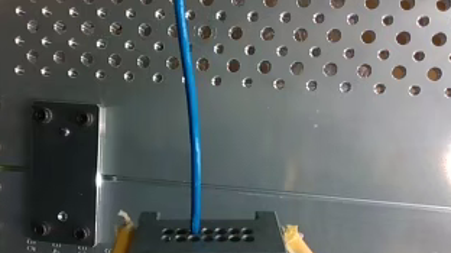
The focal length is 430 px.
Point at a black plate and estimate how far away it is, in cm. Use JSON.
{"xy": [65, 171], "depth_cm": 30.5}
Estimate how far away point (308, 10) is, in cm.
26.8
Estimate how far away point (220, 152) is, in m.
0.288
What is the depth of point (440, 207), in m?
0.269
